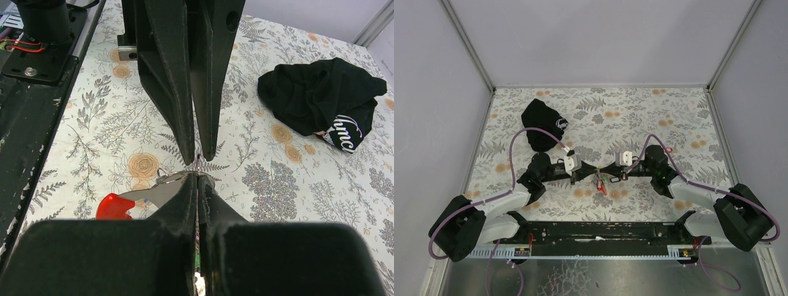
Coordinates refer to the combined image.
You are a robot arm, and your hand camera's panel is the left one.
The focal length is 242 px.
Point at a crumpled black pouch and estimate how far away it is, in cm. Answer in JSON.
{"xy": [317, 92], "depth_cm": 39.0}
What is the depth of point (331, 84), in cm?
39.4
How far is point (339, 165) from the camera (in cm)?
40.4
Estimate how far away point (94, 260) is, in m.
0.03
